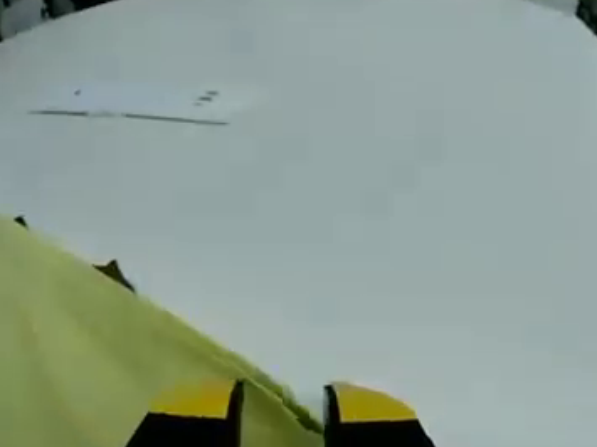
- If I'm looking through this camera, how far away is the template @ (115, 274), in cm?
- About 16.3 centimetres.
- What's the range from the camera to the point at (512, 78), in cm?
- About 28.3 centimetres.
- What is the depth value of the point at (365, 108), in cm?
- About 25.6 centimetres.
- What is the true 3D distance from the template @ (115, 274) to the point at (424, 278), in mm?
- About 152 millimetres.
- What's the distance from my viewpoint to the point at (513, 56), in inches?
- About 12.6 inches.
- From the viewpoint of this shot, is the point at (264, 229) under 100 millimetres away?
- No.
